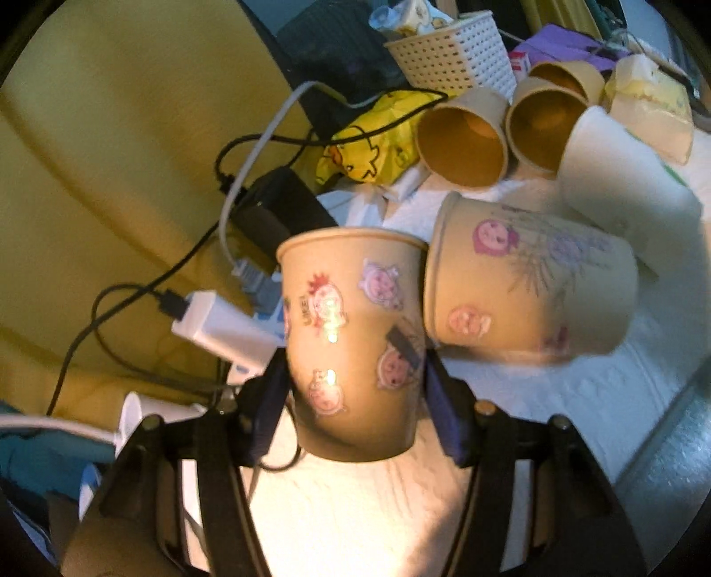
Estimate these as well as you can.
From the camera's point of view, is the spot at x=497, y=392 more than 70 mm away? Yes.
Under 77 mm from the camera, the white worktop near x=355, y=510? No.
